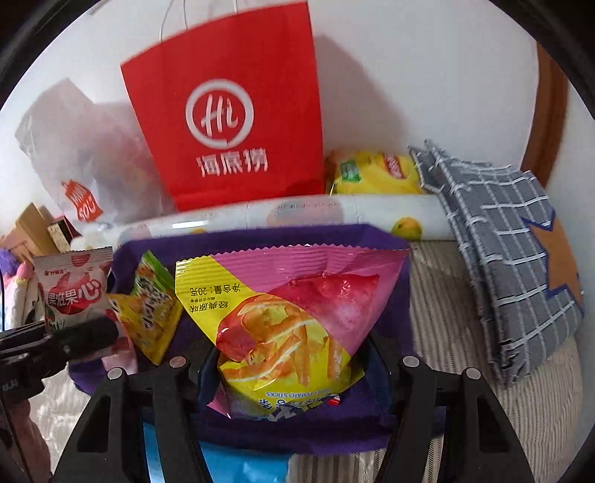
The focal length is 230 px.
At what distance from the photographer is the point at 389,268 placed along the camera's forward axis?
9.4cm

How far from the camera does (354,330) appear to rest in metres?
0.078

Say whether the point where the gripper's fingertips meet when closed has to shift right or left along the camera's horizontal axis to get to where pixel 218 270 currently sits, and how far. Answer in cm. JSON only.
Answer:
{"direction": "left", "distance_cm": 3.2}

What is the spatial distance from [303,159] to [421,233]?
0.530 feet

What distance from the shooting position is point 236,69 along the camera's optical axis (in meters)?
0.166

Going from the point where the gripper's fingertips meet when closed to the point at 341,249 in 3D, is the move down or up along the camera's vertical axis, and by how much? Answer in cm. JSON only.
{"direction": "up", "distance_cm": 4.0}

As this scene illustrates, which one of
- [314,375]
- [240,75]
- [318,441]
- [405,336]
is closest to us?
[314,375]

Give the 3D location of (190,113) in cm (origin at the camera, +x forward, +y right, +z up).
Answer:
(20.6, -11.9, 16.6)

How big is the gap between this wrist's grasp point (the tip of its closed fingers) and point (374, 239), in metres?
0.137

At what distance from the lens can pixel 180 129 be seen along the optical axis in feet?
0.723

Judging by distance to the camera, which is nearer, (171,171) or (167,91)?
(167,91)

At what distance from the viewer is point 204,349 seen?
80 mm

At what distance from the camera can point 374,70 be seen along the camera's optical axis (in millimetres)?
235

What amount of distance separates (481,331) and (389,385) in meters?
0.196

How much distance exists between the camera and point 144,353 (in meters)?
0.175

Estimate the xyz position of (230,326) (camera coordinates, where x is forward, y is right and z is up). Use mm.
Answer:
(78, -23, -25)

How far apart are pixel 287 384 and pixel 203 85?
269 mm

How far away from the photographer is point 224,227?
253 millimetres

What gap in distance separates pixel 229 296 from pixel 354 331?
1.93 inches

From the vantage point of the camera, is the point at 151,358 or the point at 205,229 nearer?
the point at 151,358

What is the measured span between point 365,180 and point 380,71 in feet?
0.597

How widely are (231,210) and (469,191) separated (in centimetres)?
27.6

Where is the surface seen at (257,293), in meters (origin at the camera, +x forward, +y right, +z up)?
(0.085, -0.014, -0.013)

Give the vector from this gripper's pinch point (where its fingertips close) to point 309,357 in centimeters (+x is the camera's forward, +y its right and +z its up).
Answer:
(-5.9, 0.4, 0.4)

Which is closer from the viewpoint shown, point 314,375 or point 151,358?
point 314,375

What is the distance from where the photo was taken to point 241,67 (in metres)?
0.164

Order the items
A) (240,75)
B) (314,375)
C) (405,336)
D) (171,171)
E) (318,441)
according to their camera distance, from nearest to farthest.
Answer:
(314,375) → (318,441) → (405,336) → (240,75) → (171,171)
